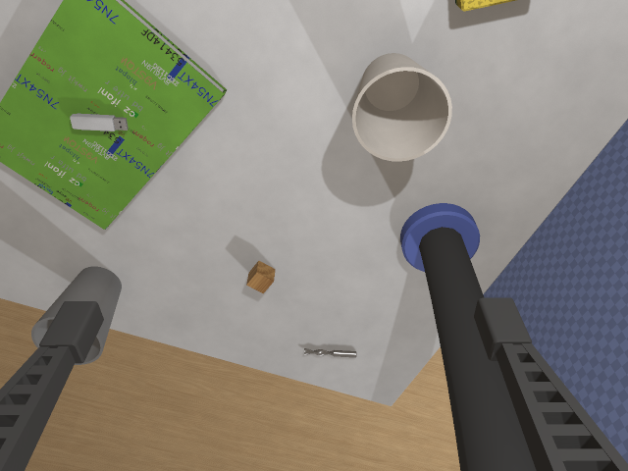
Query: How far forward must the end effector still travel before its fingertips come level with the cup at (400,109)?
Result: 0.375 m
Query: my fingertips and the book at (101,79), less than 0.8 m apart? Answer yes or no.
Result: yes
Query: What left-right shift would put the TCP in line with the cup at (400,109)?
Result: 0.093 m to the right
